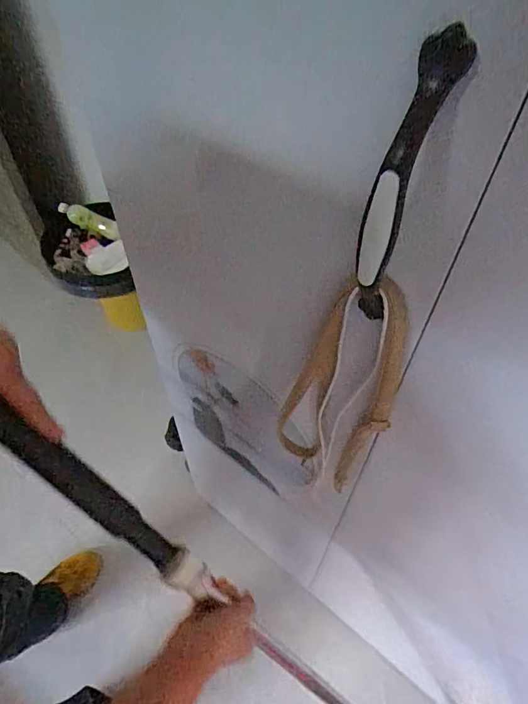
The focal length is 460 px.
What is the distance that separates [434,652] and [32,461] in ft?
3.155

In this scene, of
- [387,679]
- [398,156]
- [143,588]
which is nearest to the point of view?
[398,156]

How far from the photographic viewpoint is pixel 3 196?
1.648 meters

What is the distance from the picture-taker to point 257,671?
3.479ft

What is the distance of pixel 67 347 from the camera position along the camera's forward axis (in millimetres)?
1623

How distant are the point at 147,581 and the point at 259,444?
772 millimetres

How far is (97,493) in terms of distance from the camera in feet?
1.334

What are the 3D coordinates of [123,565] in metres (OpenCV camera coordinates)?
(-0.385, 0.585, 1.248)

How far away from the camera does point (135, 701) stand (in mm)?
434

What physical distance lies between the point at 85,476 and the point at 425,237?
1.111 ft

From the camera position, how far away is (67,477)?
39.2 centimetres

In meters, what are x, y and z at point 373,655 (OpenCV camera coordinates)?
(0.251, 0.699, 1.049)

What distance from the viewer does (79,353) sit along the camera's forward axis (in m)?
1.609

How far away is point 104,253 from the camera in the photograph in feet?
4.469

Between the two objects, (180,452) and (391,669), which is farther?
(180,452)

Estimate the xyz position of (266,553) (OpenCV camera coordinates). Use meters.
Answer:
(0.006, 0.522, 1.178)

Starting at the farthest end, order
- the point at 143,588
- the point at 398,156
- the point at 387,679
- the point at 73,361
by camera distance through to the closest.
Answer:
the point at 73,361 → the point at 143,588 → the point at 387,679 → the point at 398,156

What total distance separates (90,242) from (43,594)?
1.002 m

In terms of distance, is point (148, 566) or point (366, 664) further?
point (148, 566)

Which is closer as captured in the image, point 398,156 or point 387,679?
point 398,156

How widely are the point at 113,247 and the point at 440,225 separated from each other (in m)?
1.176

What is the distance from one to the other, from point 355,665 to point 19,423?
1045 millimetres

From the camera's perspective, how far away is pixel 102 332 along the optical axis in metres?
1.605
